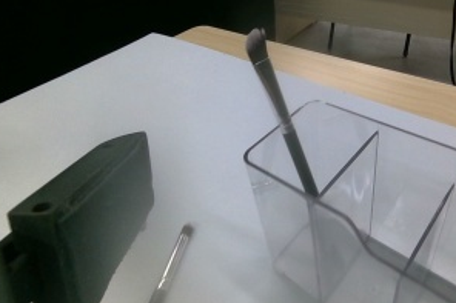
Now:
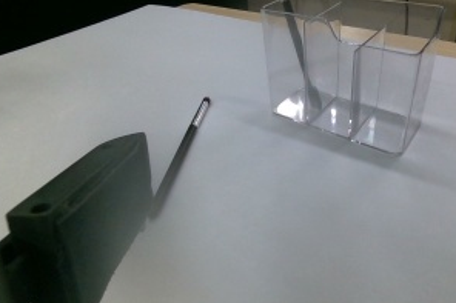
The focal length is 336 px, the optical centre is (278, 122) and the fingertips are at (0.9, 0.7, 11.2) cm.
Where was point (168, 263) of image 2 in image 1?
out of view
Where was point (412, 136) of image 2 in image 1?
out of view
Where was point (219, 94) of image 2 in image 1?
[205, 213]
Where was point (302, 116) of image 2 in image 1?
[314, 288]
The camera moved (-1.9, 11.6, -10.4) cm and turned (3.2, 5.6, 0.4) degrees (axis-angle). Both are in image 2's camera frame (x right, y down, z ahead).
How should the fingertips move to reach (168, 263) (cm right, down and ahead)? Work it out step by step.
Same point in image 1: out of view, so can't triangulate
Depth by eye ≈ 19.8 cm
Right of the camera = (x − centre x) × depth ÷ focal length = (168 − 278) × 19.8 ÷ 336 = -6.5 cm
Down from the camera = (y − centre y) × depth ÷ focal length = (263 − 122) × 19.8 ÷ 336 = 8.3 cm
From the fingertips = (right, down, depth) − fingertips = (-6.5, 8.3, 19.8) − (0.9, 0.7, 11.2) = (-7.4, 7.6, 8.6) cm
Would the fingertips close on that exact spot? no
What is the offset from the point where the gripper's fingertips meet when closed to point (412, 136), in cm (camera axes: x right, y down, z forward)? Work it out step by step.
Same point in image 1: out of view, so can't triangulate
Depth by eye ≈ 26.8 cm
Right of the camera = (x − centre x) × depth ÷ focal length = (412 − 278) × 26.8 ÷ 336 = 10.7 cm
Down from the camera = (y − centre y) × depth ÷ focal length = (136 − 122) × 26.8 ÷ 336 = 1.1 cm
From the fingertips = (right, down, depth) − fingertips = (10.7, 1.1, 26.8) − (0.9, 0.7, 11.2) = (9.8, 0.4, 15.6) cm
Would the fingertips close on that exact spot? no
